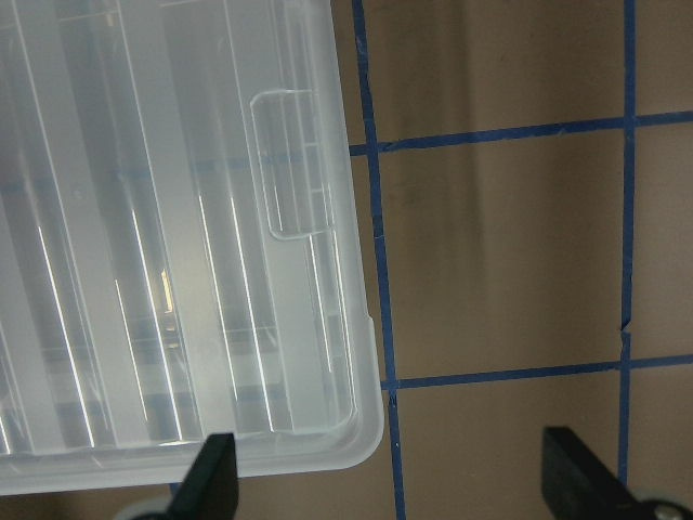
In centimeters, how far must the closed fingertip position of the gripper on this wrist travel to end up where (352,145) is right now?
34.9

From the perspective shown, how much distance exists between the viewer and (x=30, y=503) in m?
0.562

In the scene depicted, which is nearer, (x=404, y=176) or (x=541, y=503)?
(x=404, y=176)

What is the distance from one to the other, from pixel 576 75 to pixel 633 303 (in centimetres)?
22.8

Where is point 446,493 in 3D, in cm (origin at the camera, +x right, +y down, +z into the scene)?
(10.6, 25.4, 54.8)

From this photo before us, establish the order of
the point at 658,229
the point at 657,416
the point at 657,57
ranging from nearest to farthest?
the point at 657,57, the point at 658,229, the point at 657,416

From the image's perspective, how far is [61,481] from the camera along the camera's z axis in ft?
1.291

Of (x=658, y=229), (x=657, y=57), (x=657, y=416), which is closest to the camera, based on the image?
(x=657, y=57)

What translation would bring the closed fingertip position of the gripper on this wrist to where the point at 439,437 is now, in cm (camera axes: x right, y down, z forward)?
(8.4, 12.9, 37.2)

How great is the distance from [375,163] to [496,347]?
22.1 cm

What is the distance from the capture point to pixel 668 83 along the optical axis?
1.483ft

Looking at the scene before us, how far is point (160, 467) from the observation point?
395 mm

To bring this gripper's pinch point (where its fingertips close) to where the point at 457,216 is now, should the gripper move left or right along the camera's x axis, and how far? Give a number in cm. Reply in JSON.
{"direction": "right", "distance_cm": 9.2}

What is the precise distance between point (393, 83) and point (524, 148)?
0.443ft

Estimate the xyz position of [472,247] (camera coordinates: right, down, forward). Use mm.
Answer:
(120, -12, 487)

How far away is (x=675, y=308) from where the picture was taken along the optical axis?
19.58 inches

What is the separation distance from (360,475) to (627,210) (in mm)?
383

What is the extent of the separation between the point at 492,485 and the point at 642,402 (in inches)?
7.08

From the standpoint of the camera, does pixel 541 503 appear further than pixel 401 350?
Yes

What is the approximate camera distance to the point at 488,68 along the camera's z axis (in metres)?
0.452

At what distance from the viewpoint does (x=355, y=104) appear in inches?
18.11

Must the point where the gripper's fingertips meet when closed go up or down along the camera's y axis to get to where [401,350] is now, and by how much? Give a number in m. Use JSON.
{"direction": "down", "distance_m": 0.034}

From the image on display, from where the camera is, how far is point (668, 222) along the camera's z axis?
479mm

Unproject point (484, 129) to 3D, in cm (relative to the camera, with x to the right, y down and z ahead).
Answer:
(12.5, -12.0, 46.3)

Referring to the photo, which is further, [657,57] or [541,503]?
[541,503]

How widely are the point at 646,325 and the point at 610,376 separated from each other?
0.207 feet

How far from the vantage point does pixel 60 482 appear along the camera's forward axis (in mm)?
393
